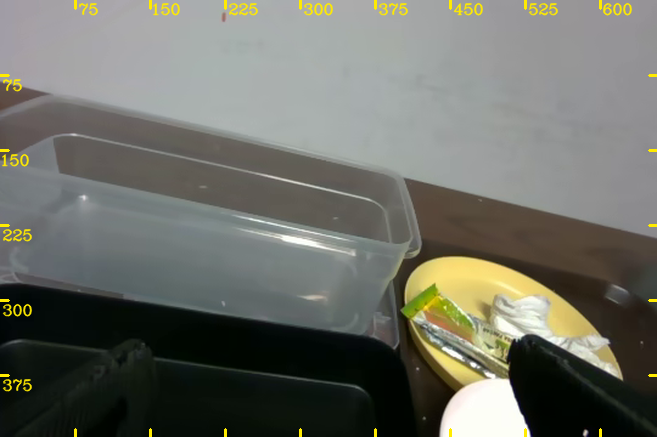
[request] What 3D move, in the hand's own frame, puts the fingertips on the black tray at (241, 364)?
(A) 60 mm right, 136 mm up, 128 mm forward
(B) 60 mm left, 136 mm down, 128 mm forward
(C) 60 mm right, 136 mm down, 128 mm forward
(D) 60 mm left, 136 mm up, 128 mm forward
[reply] B
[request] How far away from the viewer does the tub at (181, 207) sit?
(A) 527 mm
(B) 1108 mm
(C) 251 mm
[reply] C
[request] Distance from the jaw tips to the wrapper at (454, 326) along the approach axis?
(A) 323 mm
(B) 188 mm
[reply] B
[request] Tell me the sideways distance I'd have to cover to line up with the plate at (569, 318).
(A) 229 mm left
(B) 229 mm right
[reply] B
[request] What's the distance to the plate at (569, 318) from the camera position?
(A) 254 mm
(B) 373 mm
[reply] B
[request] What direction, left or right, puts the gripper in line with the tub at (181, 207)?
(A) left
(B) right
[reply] A
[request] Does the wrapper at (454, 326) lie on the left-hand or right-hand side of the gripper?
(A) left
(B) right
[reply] B
